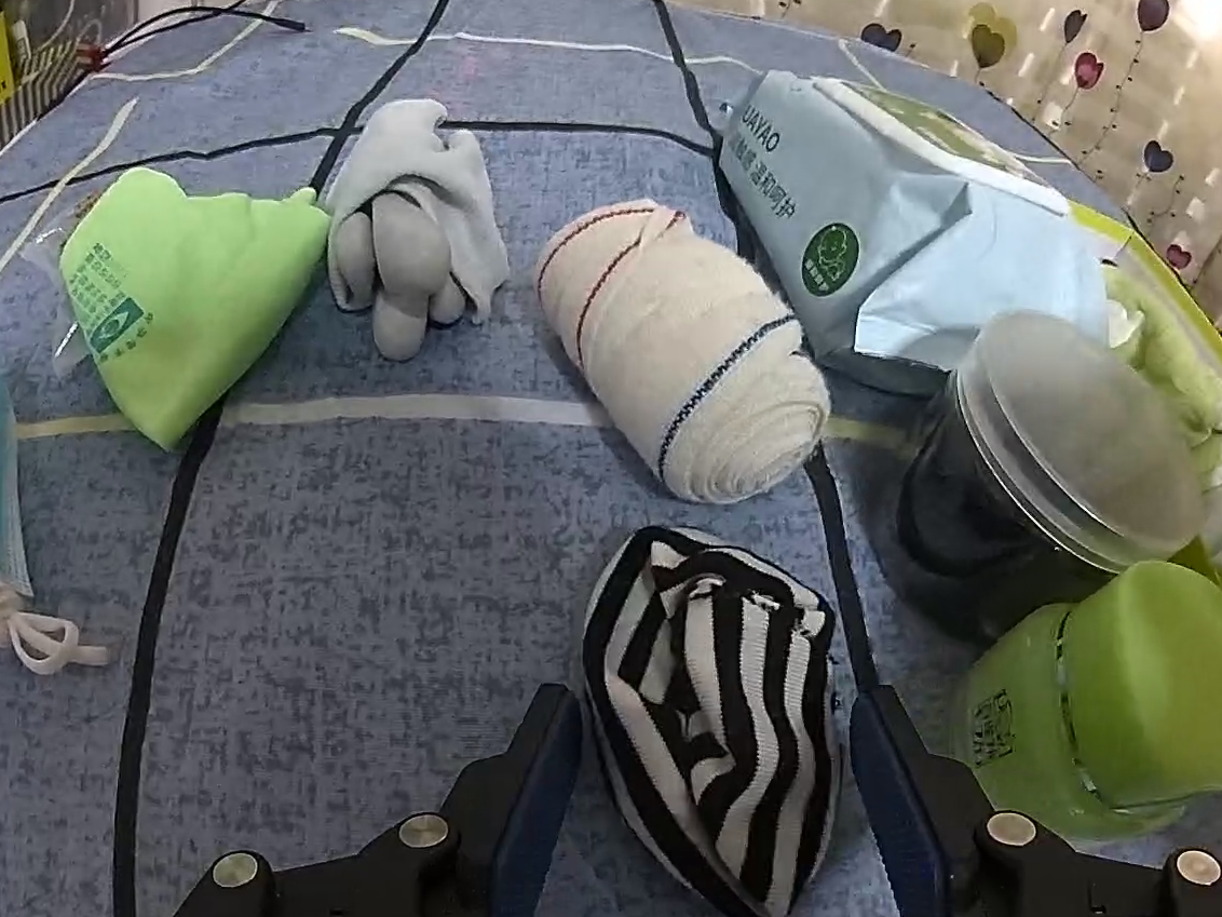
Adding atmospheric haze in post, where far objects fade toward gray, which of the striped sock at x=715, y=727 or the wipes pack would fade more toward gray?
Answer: The wipes pack.
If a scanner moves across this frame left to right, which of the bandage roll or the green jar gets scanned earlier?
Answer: The bandage roll.
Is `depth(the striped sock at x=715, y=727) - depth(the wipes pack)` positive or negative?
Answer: Negative.
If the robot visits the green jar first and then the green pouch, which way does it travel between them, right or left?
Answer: Left.
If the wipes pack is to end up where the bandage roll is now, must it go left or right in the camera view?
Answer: Left.
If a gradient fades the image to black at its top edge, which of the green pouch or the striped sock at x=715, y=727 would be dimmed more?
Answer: The green pouch.
